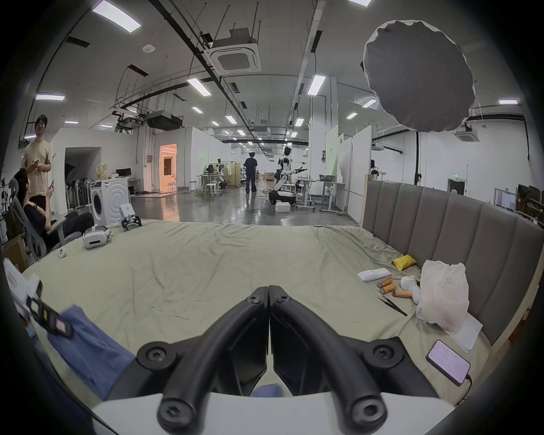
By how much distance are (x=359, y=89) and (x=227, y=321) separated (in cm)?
796.7

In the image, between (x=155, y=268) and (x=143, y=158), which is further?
(x=143, y=158)

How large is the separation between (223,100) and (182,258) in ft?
24.609

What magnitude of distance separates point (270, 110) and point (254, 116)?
2.796ft

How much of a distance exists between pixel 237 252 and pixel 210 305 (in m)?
0.322

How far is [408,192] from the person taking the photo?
592 mm

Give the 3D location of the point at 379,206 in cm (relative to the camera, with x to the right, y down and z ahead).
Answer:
(65.1, -7.2, 83.7)

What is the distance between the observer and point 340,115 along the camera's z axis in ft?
19.518

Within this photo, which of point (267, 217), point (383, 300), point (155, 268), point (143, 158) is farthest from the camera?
point (143, 158)

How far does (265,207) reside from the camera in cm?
400.8

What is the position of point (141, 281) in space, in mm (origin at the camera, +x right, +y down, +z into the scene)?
(-440, 213, 399)

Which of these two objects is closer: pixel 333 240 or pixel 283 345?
pixel 283 345

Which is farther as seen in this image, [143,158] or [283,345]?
[143,158]

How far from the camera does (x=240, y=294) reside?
1.412 feet

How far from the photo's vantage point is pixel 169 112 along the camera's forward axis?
513.0 centimetres

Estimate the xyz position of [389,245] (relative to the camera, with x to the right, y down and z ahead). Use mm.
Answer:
(644, 151, 728)

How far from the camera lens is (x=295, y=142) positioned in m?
6.547

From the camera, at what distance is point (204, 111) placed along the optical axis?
19.938 feet

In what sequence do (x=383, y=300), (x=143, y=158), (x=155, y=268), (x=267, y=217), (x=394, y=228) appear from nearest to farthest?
(x=383, y=300)
(x=155, y=268)
(x=394, y=228)
(x=267, y=217)
(x=143, y=158)

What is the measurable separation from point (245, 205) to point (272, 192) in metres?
0.792

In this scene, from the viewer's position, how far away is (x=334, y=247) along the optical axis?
752mm

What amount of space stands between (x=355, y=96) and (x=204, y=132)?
275.57 inches

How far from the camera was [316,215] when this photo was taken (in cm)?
343.7
